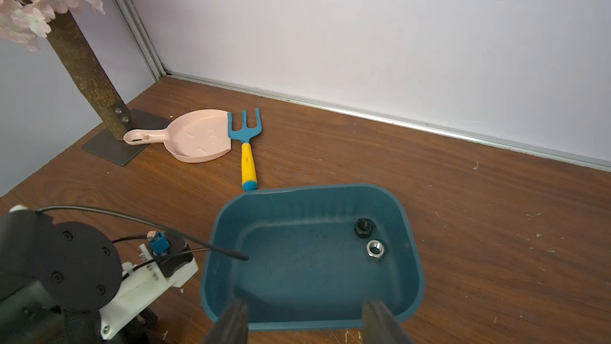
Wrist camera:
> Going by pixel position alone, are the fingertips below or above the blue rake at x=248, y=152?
In the picture, the fingertips are below the blue rake at x=248, y=152.
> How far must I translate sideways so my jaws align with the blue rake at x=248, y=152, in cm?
Something like 9.8 centimeters to the left.
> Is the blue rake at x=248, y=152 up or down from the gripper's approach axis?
It's down.
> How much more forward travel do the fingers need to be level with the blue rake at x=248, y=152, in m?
Looks like 0.405 meters.
